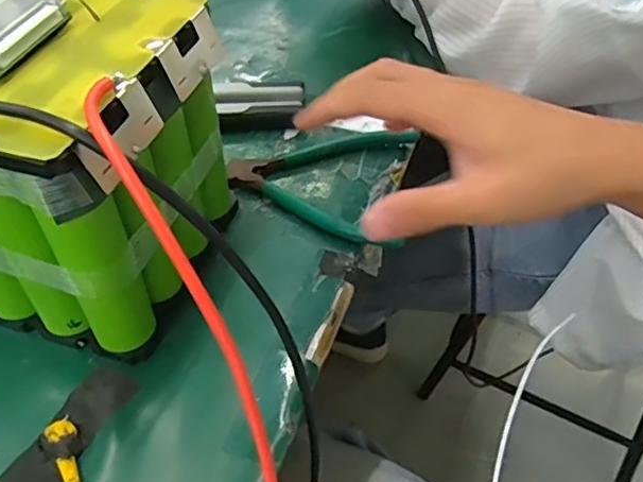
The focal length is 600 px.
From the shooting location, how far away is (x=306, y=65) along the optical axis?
0.54 metres

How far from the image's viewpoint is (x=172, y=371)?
1.028 ft

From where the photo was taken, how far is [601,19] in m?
0.43

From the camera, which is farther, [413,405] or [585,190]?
[413,405]

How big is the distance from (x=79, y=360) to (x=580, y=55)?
1.359 ft

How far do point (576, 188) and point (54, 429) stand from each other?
271mm

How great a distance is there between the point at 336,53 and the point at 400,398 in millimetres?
835

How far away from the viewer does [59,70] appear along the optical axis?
0.856 feet

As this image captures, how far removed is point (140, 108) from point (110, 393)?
14.8 cm

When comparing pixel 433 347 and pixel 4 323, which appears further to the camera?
pixel 433 347

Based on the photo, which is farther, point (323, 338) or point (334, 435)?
point (334, 435)

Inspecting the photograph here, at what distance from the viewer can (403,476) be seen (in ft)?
1.55

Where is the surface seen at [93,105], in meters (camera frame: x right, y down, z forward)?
(-0.087, -0.051, 0.227)

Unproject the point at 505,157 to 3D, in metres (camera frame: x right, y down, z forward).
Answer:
(0.084, -0.038, 0.277)

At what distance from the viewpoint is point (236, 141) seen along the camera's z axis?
0.47m

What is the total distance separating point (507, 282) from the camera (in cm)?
71.4

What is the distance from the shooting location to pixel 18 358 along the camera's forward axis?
328mm

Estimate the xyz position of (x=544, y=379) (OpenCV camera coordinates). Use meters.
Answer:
(0.377, 0.234, 1.020)

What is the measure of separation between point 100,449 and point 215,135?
182 mm

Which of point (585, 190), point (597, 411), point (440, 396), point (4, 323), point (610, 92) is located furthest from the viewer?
point (440, 396)

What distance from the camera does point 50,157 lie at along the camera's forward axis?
0.719 feet

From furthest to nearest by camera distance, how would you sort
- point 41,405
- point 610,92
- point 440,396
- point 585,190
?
point 440,396
point 610,92
point 41,405
point 585,190

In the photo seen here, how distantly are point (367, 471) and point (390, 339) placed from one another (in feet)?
2.52
